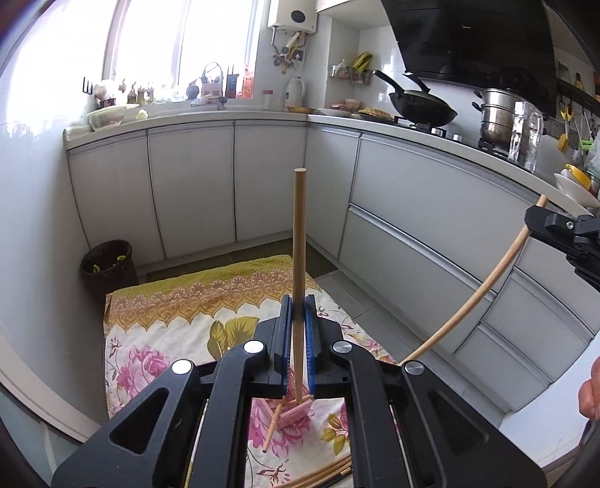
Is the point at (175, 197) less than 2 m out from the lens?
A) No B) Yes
B
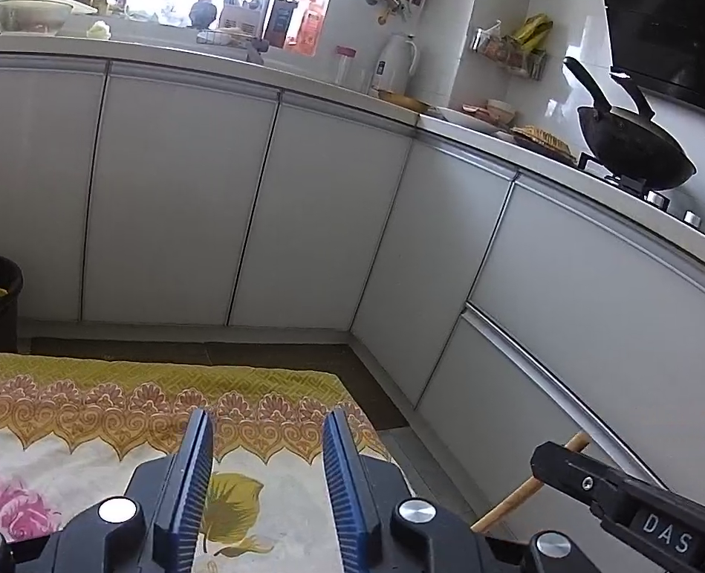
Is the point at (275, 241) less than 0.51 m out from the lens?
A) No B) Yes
A
